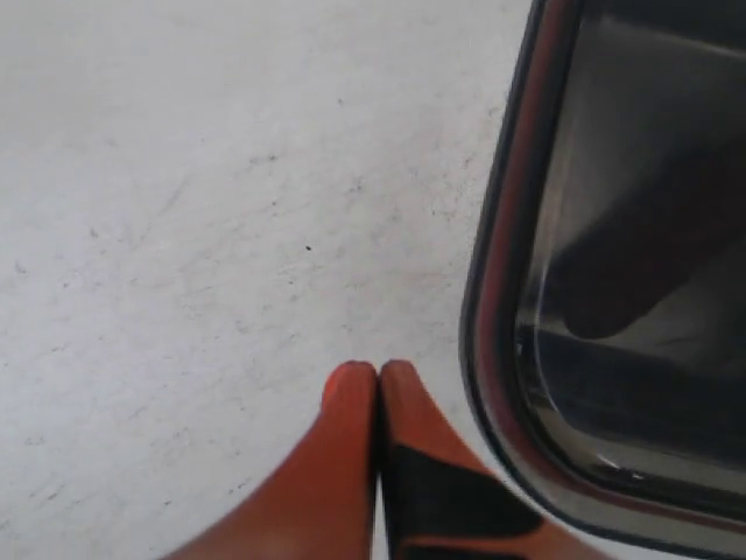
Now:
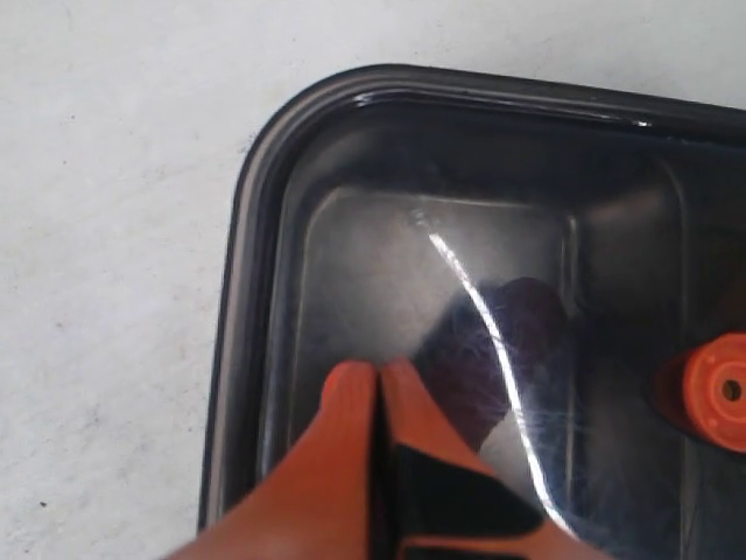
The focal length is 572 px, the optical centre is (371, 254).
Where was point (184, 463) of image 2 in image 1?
[424, 240]
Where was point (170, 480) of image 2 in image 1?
[411, 251]
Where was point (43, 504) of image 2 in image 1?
[308, 248]
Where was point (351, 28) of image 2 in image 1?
out of view
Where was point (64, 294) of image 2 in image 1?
[347, 73]
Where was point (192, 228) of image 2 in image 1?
[462, 30]
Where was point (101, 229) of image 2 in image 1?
[385, 19]
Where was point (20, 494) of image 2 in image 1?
[292, 236]
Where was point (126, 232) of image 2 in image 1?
[404, 25]
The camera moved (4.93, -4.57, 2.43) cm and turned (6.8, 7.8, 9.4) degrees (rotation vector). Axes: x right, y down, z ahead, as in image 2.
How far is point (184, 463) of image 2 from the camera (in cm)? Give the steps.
Same point in image 1: (424, 240)
Lens distortion: small
With the camera's turn undone = (424, 240) rotated by (-6.8, -7.8, -9.4) degrees = (349, 306)
Shift in x = 349 − 184 = 165 px
Pixels from centre = 349 − 371 = -22 px
Depth = (focal length × move right − pixels from centre × move ahead) ÷ shift = (572 × 4.93 − (-22) × 2.43) ÷ 165 = (2819.96 − (-53.46)) ÷ 165 = 2873.42 ÷ 165 = 17.4 cm
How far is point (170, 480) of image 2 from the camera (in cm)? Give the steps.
Same point in image 1: (411, 251)
Lens distortion: small
With the camera's turn undone = (411, 251) rotated by (-6.8, -7.8, -9.4) degrees = (338, 319)
Shift in x = 338 − 170 = 168 px
Pixels from centre = 338 − 371 = -33 px
Depth = (focal length × move right − pixels from centre × move ahead) ÷ shift = (572 × 4.93 − (-33) × 2.43) ÷ 168 = (2819.96 − (-80.19)) ÷ 168 = 2900.15 ÷ 168 = 17.3 cm
